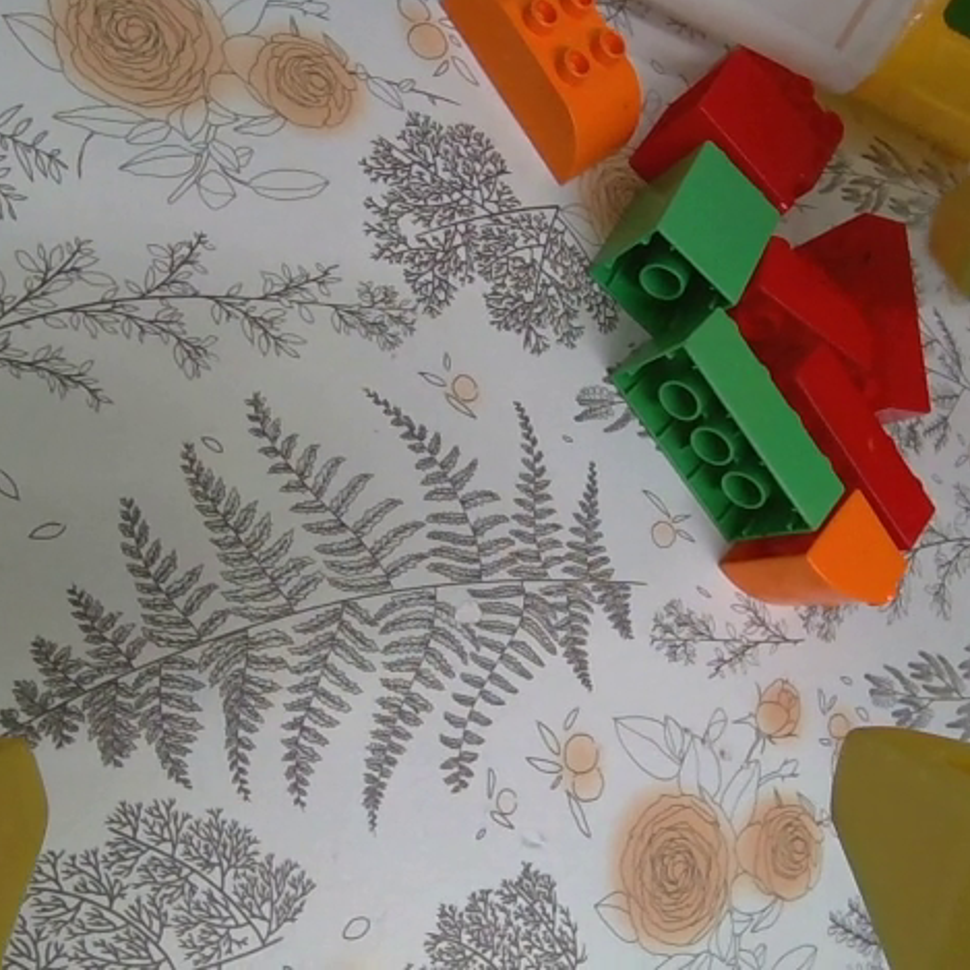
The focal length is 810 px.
(1) With pixel rows counted downward from the top edge, which has the smaller row number, the orange lego seen at (561,69) or the green lego seen at (698,389)?
Solution: the orange lego
(2) Viewed in portrait after an anticlockwise quarter-turn, does the green lego seen at (698,389) lie toward the bottom or top?
Solution: top
(3) If the green lego seen at (698,389) were slid right in the camera's view with the gripper held still, would the two get closer?
Solution: no
